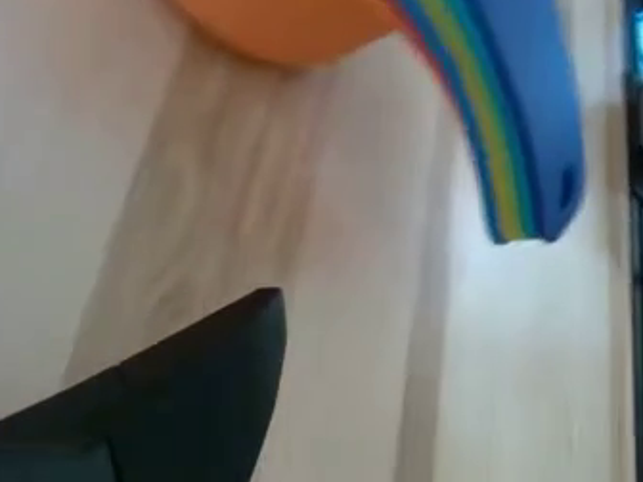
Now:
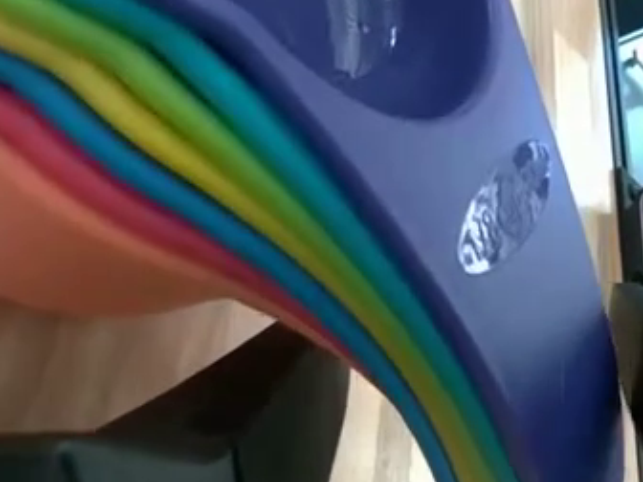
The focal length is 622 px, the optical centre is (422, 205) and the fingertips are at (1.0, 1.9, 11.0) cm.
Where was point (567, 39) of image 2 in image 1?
out of view
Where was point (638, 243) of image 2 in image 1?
[641, 126]
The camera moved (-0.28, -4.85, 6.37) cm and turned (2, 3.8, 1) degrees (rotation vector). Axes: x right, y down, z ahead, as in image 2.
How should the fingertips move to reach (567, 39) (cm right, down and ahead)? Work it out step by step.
In image 1: out of view, so can't triangulate
Estimated depth ≈ 30.9 cm
Right of the camera = (x - centre x) · depth / focal length = (567 - 422) · 30.9 / 622 = 7.2 cm
Down from the camera = (y - centre y) · depth / focal length = (39 - 205) · 30.9 / 622 = -8.2 cm
From the fingertips = (right, down, depth) - fingertips = (7.2, -8.2, 30.9) - (1.0, 1.9, 11.0) = (6.2, -10.1, 19.9) cm
Between the fingers? no
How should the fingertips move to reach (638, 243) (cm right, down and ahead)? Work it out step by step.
In image 1: (641, 126)
Lens distortion: small
With the camera's turn undone = (641, 126) rotated by (-2, -3.8, -1) degrees = (594, 146)
Parallax in y = 146 - 243 = -97 px
Pixels from centre = 146 - 205 = -59 px
Depth = (focal length · move down - pixels from centre · move ahead) / parallax = (622 · (-4.85) - (-59) · 6.37) / (-97) = (-3016.7 - (-375.83)) / (-97) = -2640.87 / (-97) = 27.2 cm
Right of the camera = (x - centre x) · depth / focal length = (638 - 422) · 27.2 / 622 = 9.4 cm
Down from the camera = (y - centre y) · depth / focal length = (243 - 205) · 27.2 / 622 = 1.7 cm
From the fingertips = (right, down, depth) - fingertips = (9.4, 1.7, 27.2) - (1.0, 1.9, 11.0) = (8.4, -0.2, 16.2) cm
Between the fingers? no
